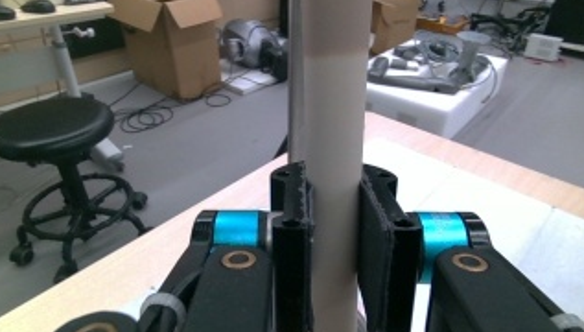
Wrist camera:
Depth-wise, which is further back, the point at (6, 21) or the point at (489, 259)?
point at (6, 21)
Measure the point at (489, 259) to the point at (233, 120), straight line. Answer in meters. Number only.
2.034
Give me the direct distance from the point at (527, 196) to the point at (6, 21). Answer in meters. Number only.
1.415
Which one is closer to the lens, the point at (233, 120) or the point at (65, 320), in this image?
point at (65, 320)
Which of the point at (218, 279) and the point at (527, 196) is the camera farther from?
point at (527, 196)
